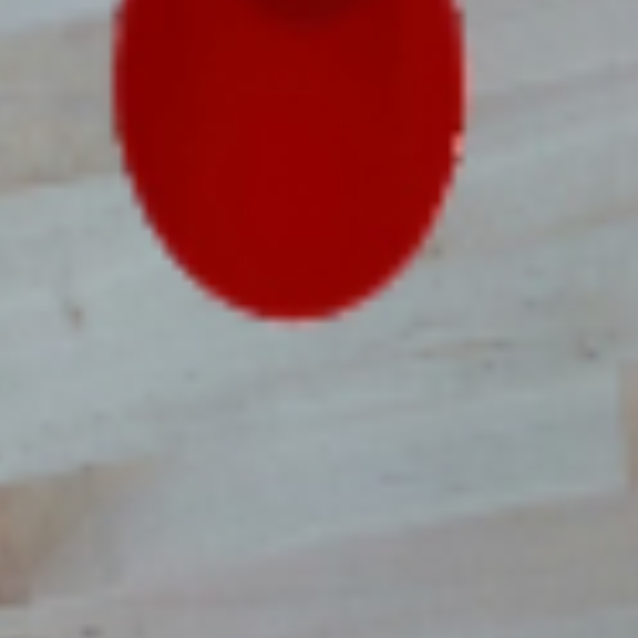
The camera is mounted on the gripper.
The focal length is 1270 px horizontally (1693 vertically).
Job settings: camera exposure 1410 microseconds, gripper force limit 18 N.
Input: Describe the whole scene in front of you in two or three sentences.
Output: I see a pale, greyish wood surface made of joined strips, with a few small dark marks and some browner patches. A solid red shape with a rounded lower end comes in from the top edge and is cut off there. The picture is rather blurry, and nothing else stands out on the surface.
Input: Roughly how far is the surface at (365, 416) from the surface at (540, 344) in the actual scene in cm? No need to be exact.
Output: 6cm
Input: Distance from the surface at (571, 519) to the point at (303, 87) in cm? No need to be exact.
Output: 15cm
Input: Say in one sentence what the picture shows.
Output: A smooth red object with a rounded end extends in from the top of the view, over a pale wood-grained surface.
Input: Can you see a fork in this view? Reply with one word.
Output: No
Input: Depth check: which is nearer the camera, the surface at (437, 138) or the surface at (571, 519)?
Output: the surface at (437, 138)
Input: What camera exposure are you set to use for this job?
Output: 1410 microseconds
